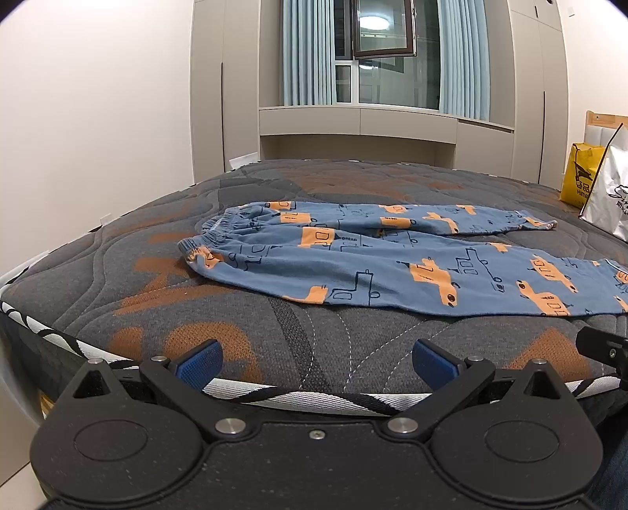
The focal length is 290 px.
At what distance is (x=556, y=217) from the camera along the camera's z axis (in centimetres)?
61.9

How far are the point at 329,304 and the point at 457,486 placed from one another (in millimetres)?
199

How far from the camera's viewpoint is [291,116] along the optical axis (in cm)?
170.7

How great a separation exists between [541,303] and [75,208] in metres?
1.576

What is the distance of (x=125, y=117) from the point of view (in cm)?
115.6

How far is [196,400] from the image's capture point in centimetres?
6.9

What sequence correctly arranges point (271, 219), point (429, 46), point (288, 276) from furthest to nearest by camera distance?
1. point (429, 46)
2. point (271, 219)
3. point (288, 276)

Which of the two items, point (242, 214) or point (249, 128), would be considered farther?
point (249, 128)

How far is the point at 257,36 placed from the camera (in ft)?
4.747

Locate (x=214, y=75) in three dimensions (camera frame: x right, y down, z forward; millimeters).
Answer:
(-718, -1351, 1576)

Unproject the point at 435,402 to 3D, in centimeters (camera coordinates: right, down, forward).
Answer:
(3.1, 3.4, 6.9)

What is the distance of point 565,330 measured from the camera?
187mm

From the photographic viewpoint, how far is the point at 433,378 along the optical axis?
0.117 metres

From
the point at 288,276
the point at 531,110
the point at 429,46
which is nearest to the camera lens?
the point at 288,276

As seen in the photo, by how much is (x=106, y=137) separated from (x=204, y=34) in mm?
1081

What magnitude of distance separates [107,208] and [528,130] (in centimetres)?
263.5

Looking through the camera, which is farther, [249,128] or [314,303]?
[249,128]

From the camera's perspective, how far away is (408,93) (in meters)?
2.100

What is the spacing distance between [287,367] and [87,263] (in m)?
0.331

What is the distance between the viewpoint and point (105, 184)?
3.764 ft

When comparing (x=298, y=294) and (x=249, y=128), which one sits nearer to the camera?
(x=298, y=294)

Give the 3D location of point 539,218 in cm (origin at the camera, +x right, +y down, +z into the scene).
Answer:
(54.0, -13.6, 56.9)

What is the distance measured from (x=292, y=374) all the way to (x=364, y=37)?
270.3cm
